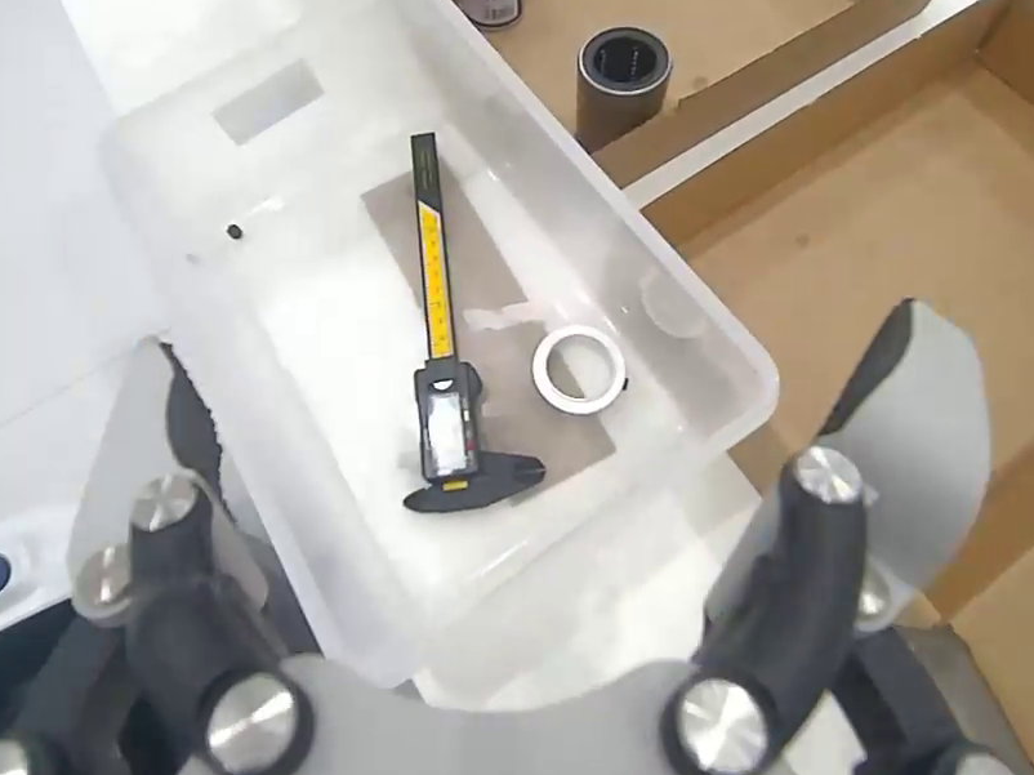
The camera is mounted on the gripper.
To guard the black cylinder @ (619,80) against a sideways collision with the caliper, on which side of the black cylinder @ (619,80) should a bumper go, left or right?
left
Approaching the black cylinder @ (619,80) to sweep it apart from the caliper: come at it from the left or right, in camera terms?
left
